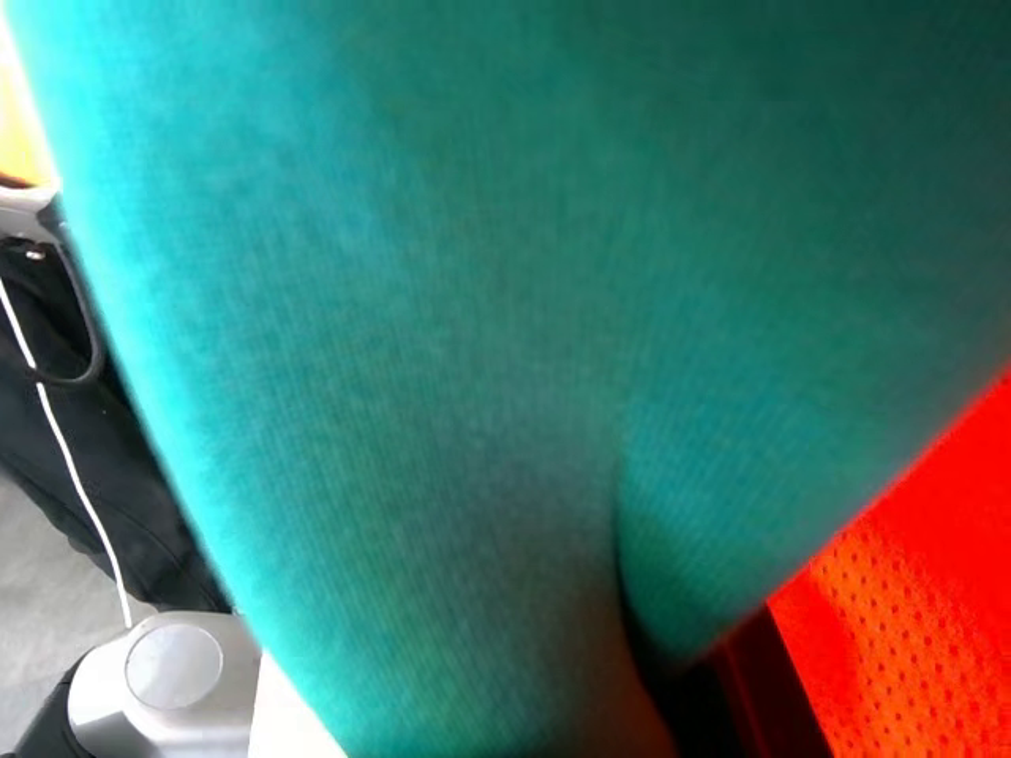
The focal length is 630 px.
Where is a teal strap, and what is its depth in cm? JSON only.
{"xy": [474, 315], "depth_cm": 5.1}
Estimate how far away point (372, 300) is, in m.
0.05
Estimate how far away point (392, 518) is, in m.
0.05
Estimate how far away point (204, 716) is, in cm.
29.7
